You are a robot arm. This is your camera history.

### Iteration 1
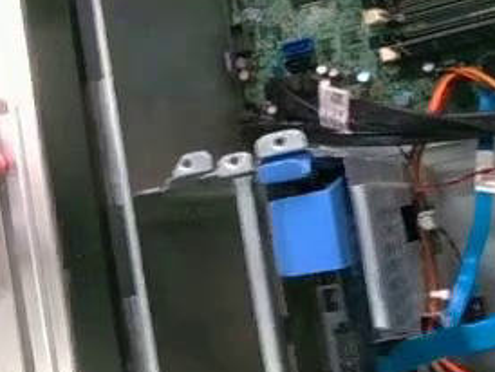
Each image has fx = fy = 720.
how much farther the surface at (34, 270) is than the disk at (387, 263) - 243 mm.
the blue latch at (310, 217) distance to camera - 239 mm.

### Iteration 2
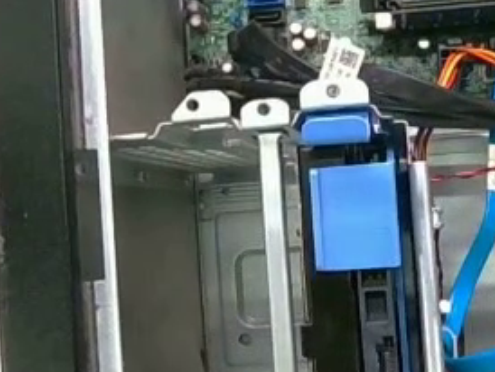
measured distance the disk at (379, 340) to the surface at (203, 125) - 73 mm.
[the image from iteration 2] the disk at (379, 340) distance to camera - 182 mm.
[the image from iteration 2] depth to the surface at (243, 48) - 291 mm.

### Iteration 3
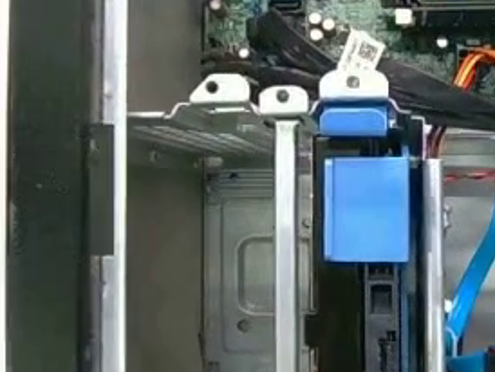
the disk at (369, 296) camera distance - 183 mm.
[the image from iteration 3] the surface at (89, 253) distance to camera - 180 mm.

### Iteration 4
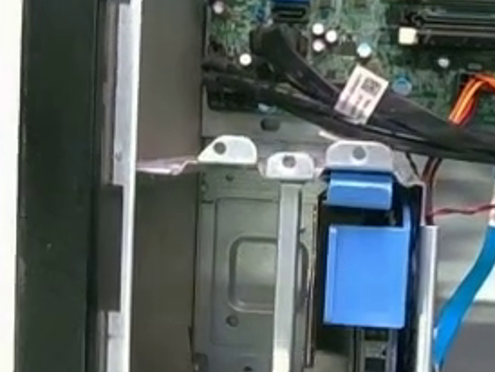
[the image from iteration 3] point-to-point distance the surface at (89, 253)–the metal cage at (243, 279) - 167 mm.
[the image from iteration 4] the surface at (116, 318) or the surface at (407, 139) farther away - The surface at (407, 139).
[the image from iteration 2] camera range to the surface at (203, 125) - 195 mm.
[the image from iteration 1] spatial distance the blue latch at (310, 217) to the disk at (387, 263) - 38 mm.
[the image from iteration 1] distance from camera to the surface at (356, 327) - 240 mm.
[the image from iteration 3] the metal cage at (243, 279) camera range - 341 mm.
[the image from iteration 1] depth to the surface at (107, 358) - 254 mm.
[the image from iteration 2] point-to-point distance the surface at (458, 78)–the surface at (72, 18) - 158 mm.
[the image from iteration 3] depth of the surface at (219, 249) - 343 mm.
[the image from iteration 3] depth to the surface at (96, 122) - 182 mm.
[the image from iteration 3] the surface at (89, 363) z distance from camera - 179 mm.
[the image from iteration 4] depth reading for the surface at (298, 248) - 194 mm.
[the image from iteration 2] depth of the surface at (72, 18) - 184 mm.
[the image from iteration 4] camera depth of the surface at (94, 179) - 183 mm.
